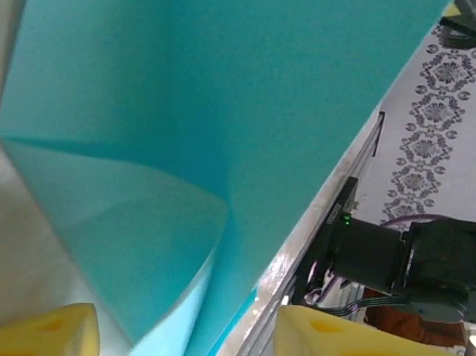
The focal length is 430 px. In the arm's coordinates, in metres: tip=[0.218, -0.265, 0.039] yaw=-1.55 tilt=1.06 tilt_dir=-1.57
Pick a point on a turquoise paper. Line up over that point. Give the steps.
Turquoise paper: at (179, 9)
Where the gripper would land: (133, 302)
Gap right in the picture ≈ 0.018 m
Gap up in the picture ≈ 0.064 m
Picture right, in the arm's axes = (cos(yaw), sin(yaw)) = (cos(-1.55), sin(-1.55)) = (0.021, -1.000)
Picture up, in the arm's axes = (-sin(yaw), cos(yaw)) = (1.000, 0.021)
Move = gap right × picture right + gap up × picture up = 0.018 × (0.021, -1.000) + 0.064 × (1.000, 0.021) = (0.064, -0.017) m
New position = tip + move = (0.218, -0.265) + (0.064, -0.017) = (0.282, -0.282) m
Length of the move = √(0.064² + (-0.017)²) = 0.066 m
Lined up before moving (within 0.02 m)? 0.066 ≥ 0.02, so no
